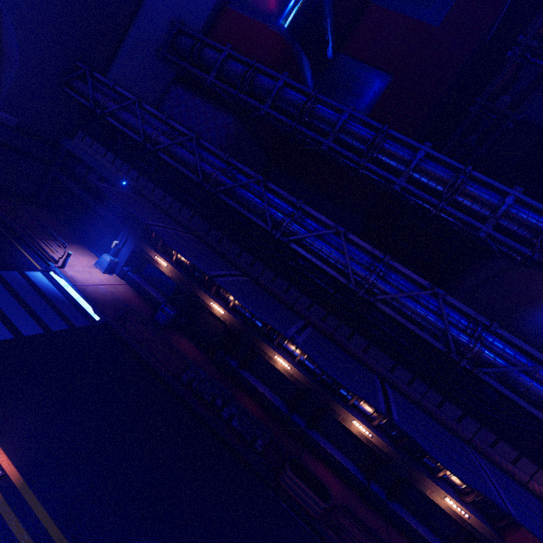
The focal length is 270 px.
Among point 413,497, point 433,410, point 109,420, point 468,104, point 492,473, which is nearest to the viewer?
point 109,420

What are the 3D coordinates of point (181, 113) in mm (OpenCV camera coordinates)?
(-7192, -12594, 21609)

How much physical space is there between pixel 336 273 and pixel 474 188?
916 centimetres

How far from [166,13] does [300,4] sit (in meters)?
9.98

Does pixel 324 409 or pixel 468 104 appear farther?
pixel 468 104

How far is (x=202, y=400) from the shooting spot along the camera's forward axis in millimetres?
13164

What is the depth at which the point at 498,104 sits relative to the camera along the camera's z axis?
18062mm

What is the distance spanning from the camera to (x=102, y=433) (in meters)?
9.31

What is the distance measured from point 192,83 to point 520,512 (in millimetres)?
30322

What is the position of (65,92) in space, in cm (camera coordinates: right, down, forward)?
(-1466, -1272, 1934)

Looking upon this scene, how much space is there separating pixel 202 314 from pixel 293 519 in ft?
36.6

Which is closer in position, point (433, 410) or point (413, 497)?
point (433, 410)

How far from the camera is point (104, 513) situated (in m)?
7.50

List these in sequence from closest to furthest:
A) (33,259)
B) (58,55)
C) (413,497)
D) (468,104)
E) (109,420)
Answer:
(109,420), (413,497), (33,259), (58,55), (468,104)

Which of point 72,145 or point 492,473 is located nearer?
point 492,473

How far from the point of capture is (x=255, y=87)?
1869 cm

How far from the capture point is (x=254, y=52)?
20672 millimetres

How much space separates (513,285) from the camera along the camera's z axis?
19719 mm

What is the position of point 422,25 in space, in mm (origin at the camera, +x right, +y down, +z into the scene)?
(13632, -22185, 24438)

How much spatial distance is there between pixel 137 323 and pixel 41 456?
808 centimetres

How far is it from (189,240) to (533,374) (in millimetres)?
16979

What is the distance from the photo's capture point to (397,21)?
25.1m

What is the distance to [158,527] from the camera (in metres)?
7.94
